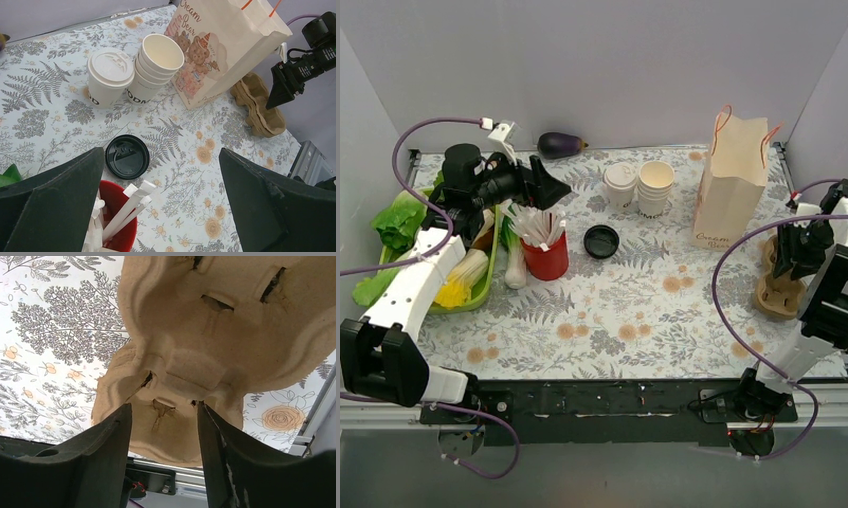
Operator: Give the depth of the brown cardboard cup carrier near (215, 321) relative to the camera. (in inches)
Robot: 5.7
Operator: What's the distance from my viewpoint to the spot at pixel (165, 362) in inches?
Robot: 5.7
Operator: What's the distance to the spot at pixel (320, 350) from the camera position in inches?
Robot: 4.4
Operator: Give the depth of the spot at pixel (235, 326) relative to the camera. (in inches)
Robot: 5.8
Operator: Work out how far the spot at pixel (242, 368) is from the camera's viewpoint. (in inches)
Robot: 5.6
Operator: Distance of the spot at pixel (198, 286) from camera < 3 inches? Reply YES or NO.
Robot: NO
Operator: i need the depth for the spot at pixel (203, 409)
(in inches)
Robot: 5.2
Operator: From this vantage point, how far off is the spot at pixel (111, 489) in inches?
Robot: 3.8
